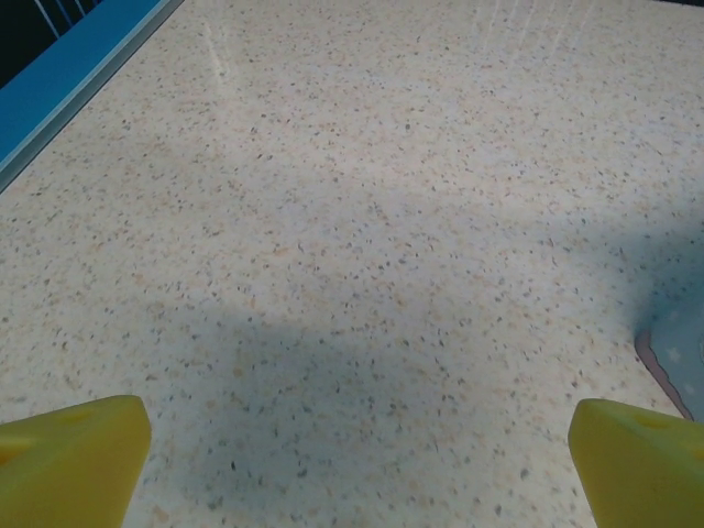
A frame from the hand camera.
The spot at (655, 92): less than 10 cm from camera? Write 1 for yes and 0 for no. 0
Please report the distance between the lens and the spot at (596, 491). ~8.4 cm
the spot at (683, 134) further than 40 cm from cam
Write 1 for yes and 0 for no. 0
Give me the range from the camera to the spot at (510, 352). ~20.6 cm
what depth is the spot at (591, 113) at ~30.6 cm
